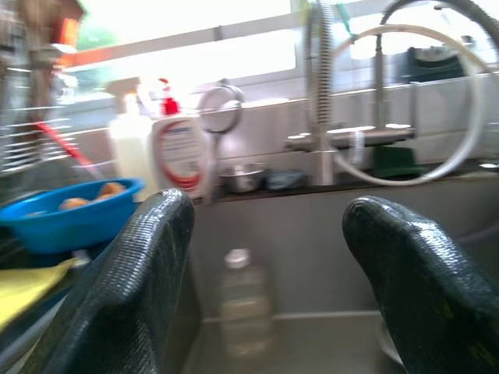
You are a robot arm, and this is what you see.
In the real world, how wide is the bottle near x=246, y=311?
(A) 40 mm (B) 133 mm (C) 73 mm (D) 245 mm
C
how far away is the bottle near x=246, y=311 from the camera in this shot
(A) 728 mm (B) 458 mm (C) 288 mm
B
